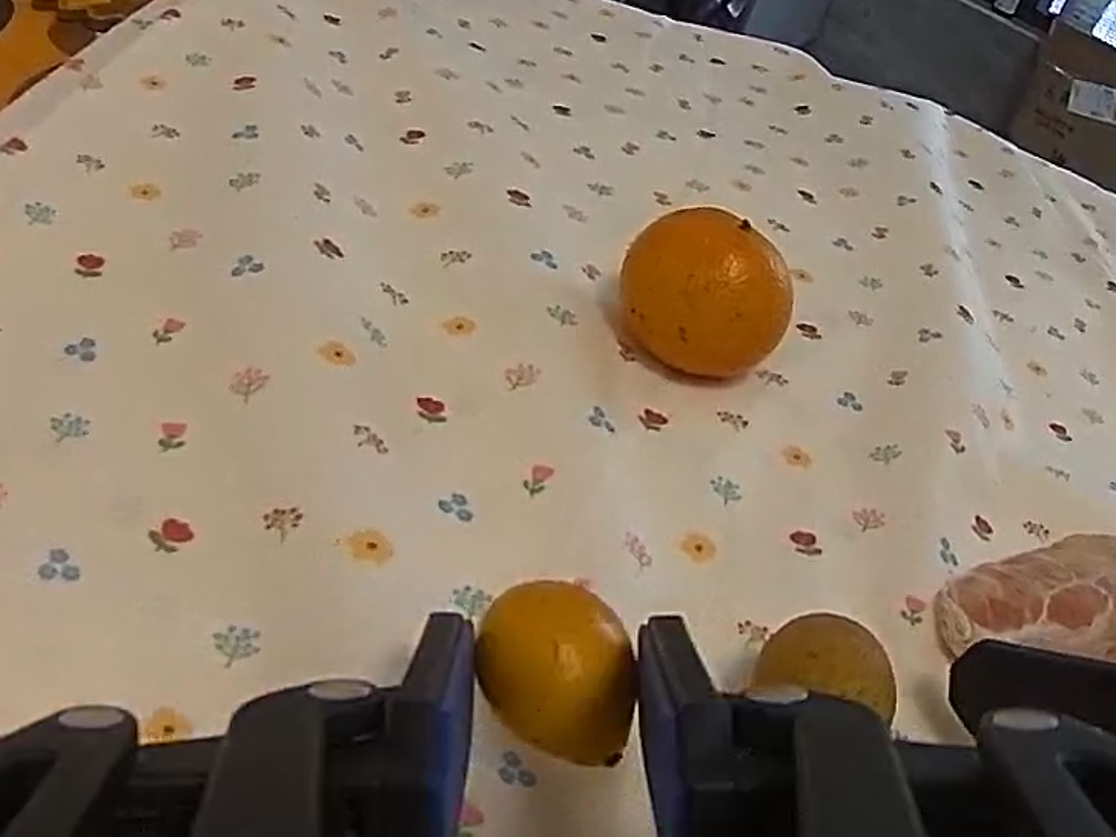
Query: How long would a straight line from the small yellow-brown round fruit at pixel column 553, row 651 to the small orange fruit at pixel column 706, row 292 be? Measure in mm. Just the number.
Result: 134
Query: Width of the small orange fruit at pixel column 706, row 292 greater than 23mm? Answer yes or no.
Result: yes
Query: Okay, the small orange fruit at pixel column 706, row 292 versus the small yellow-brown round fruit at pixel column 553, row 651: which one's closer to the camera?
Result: small yellow-brown round fruit
